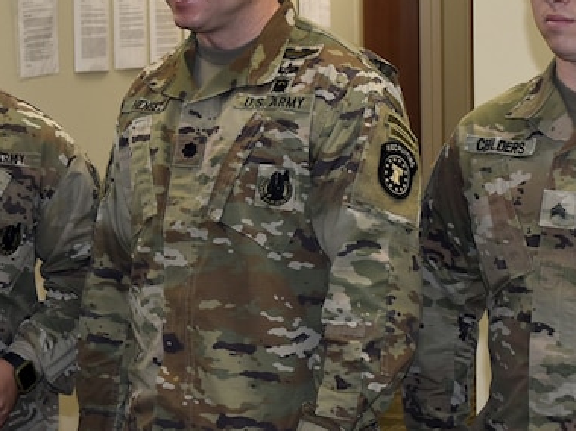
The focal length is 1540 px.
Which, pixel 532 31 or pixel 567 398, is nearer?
pixel 567 398

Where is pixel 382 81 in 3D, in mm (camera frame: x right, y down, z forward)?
(142, -203, 2317)

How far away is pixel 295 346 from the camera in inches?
89.7

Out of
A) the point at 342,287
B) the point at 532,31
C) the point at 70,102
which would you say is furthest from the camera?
the point at 70,102

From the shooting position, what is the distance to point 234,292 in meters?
2.28

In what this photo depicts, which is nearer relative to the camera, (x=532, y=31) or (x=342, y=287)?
(x=342, y=287)

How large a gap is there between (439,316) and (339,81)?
0.40 m

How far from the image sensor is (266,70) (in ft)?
7.63

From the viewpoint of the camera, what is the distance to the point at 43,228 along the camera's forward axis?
2763mm

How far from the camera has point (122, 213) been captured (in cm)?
247

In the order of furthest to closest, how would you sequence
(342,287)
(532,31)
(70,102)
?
(70,102)
(532,31)
(342,287)

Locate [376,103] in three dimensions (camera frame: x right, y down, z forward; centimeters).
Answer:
(13, -17, 227)

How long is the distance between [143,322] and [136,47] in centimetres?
302

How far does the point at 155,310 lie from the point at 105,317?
0.16 meters

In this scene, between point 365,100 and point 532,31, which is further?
point 532,31

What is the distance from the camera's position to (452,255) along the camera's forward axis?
2.37 m

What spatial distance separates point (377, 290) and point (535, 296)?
0.77 feet

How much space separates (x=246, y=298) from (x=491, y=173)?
0.41m

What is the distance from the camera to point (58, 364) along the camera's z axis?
273cm

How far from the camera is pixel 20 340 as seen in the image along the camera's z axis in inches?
106

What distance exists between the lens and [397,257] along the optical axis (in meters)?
2.21

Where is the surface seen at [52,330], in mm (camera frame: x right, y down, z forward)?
(-418, 204, 2724)

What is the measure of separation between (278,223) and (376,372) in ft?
0.89
